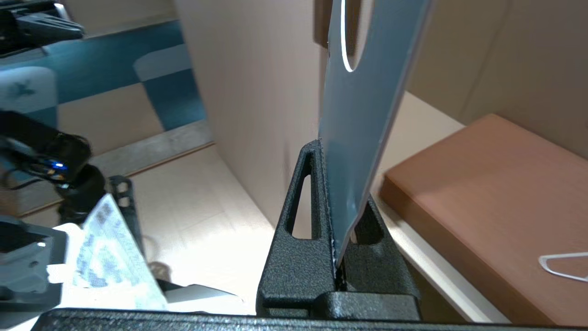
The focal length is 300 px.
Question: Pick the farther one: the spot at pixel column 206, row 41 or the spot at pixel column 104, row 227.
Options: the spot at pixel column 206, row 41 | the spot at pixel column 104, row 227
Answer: the spot at pixel column 206, row 41

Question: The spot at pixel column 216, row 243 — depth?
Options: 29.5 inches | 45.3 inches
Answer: 45.3 inches

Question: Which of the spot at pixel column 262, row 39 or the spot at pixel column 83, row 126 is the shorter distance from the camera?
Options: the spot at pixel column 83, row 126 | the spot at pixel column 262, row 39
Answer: the spot at pixel column 262, row 39

